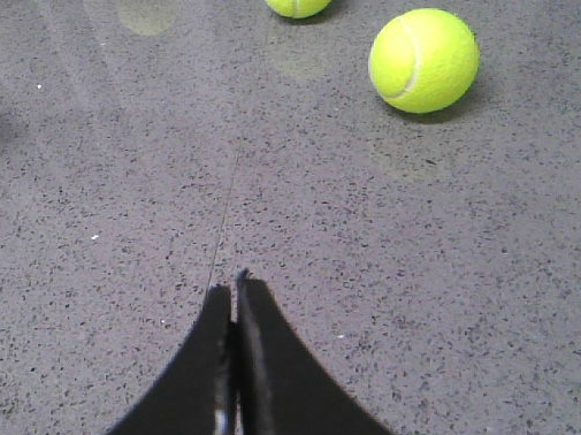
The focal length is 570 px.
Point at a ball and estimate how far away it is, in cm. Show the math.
Position in the image: (423, 56)
Edges: (403, 14), (444, 106)
Apparent size = √((444 − 403)² + (106 − 14)²) = 101 px
True size ≈ 6.5 cm
Distance = focal length × true size ÷ apparent size = 570 × 6.5 ÷ 101 = 36.7 cm
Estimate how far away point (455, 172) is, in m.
0.345
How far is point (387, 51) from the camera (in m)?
0.363
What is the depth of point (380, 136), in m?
0.378
